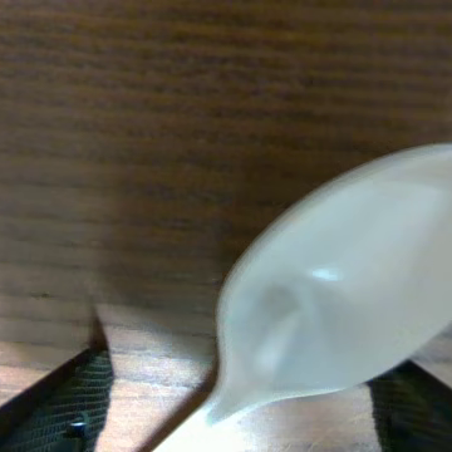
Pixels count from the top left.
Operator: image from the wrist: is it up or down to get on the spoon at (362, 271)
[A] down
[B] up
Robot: [B]
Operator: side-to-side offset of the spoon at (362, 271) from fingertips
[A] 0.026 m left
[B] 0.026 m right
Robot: [B]
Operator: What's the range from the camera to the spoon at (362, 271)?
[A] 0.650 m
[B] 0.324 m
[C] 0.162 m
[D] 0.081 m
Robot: [D]
